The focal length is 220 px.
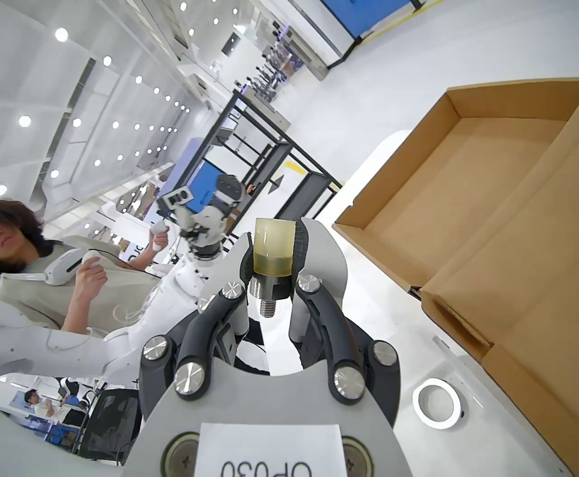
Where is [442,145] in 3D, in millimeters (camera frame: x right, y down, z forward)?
(303, -183, 385)

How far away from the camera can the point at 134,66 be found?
3865 millimetres

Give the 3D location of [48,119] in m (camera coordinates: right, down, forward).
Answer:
(-3.514, -1.922, 3.066)

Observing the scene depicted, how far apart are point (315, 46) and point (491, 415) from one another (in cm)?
480.9

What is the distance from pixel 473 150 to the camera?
13.18 inches

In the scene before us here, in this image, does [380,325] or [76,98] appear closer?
[380,325]

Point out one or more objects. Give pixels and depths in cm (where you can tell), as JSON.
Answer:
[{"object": "metal ring", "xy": [438, 404]}, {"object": "bumper", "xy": [271, 264], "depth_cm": 11.5}]

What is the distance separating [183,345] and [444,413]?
304 millimetres

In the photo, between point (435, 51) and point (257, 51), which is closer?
point (435, 51)

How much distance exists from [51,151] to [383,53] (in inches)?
202.61

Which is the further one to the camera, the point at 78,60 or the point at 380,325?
the point at 78,60

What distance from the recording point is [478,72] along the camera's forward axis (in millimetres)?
1212

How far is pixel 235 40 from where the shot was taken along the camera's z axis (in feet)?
13.45

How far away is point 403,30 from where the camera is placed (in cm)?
224.5

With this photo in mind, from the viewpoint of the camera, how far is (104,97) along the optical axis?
3671 millimetres

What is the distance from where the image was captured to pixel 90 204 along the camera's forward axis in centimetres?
431.2

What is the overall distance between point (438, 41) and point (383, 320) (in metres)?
2.59

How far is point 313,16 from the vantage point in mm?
3011
